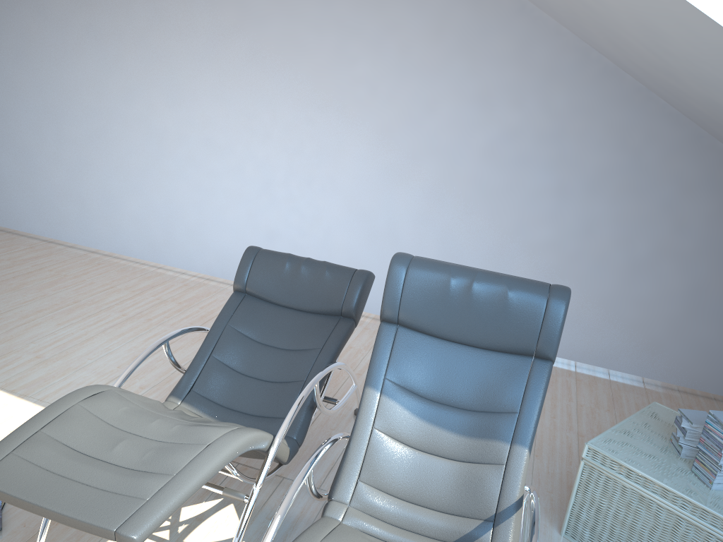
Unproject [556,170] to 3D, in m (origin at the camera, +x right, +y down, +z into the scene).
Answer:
(1.42, -0.73, 4.55)

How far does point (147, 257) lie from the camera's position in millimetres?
5836

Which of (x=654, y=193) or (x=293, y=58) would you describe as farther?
(x=293, y=58)

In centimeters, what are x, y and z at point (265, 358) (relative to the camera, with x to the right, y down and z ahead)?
(-49, 44, 315)

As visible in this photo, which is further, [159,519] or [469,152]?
[469,152]

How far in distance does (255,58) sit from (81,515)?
4053 millimetres

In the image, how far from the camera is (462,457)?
93.9 inches

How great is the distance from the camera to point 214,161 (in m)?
5.37

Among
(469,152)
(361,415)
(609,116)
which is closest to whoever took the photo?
(361,415)

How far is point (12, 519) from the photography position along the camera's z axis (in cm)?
263

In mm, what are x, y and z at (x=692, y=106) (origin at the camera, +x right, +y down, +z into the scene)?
(1848, -915, 3491)

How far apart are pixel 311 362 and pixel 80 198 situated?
387 centimetres

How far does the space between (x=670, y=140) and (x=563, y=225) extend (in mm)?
903

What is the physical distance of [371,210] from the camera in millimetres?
5062

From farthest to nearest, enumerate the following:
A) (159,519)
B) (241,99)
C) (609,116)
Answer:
(241,99) > (609,116) > (159,519)

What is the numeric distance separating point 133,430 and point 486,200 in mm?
3300

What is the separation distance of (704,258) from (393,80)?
2585 millimetres

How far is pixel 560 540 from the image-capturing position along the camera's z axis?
2930 millimetres

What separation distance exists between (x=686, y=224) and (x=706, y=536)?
2520 mm

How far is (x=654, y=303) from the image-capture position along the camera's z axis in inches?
180

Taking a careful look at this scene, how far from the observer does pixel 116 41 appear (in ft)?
17.6

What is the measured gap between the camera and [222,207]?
5465mm

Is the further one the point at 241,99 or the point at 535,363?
the point at 241,99
